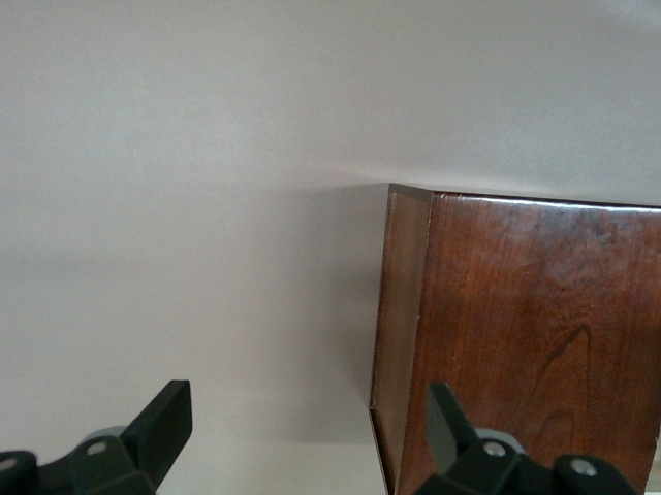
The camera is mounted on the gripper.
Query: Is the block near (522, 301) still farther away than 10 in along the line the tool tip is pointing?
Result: no
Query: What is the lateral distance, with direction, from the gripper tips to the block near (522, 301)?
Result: 181 mm to the right
